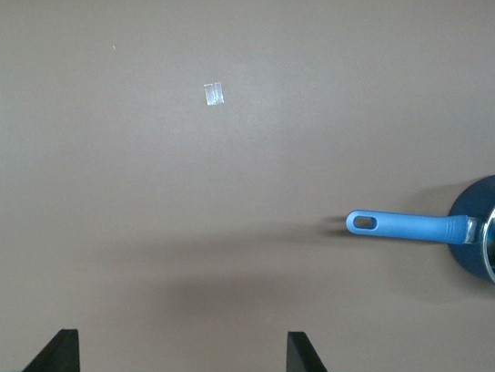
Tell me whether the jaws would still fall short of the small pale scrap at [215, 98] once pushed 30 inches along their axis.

No.

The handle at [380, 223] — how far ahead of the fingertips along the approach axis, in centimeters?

Approx. 27.3 centimeters.

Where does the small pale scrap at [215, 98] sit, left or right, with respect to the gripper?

Right.

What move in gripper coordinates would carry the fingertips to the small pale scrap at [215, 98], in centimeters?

Right by 2.2 centimeters / up by 18.4 centimeters / forward by 35.8 centimeters.

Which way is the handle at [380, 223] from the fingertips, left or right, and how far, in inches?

Right by 8.9 inches.

